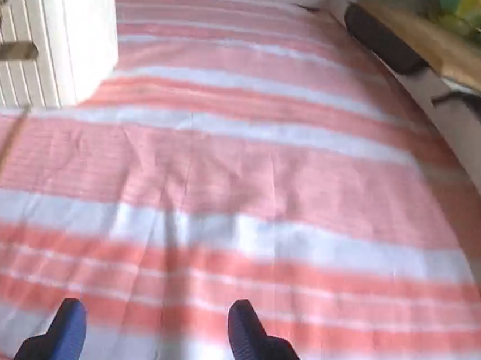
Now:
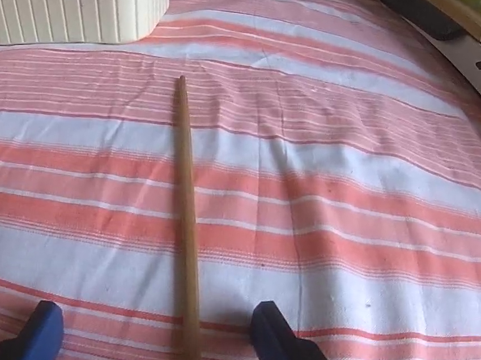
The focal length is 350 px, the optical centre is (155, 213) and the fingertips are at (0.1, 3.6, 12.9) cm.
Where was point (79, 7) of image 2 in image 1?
[23, 76]
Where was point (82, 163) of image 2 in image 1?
[4, 234]
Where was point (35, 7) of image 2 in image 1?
out of view
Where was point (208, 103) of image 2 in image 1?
[119, 175]
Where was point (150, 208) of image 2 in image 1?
[46, 278]
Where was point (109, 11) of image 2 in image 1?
[48, 81]
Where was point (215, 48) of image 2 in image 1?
[145, 110]
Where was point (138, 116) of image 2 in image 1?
[56, 189]
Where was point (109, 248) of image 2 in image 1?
[10, 310]
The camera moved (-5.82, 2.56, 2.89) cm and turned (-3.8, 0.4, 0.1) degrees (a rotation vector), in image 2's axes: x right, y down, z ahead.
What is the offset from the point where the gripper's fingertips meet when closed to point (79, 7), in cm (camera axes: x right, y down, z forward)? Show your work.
Same point in image 1: (23, 76)
Lens distortion: too large to triangulate
Estimated depth ~ 23.8 cm
Right of the camera ~ -6.0 cm
Down from the camera ~ -16.4 cm
From the fingertips = (right, down, depth) - fingertips = (-6.0, -16.4, 23.8) - (0.1, 3.6, 12.9) = (-6.1, -20.0, 10.9) cm
Would the fingertips close on that exact spot? no
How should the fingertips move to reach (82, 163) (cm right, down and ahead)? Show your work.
Same point in image 1: (4, 234)
Lens distortion: too large to triangulate
Estimated depth ~ 17.2 cm
Right of the camera = (x - centre x) * depth / focal length = (82 - 155) * 17.2 / 350 = -3.6 cm
Down from the camera = (y - centre y) * depth / focal length = (163 - 213) * 17.2 / 350 = -2.5 cm
From the fingertips = (right, down, depth) - fingertips = (-3.6, -2.5, 17.2) - (0.1, 3.6, 12.9) = (-3.7, -6.1, 4.3) cm
Would the fingertips close on that exact spot? no
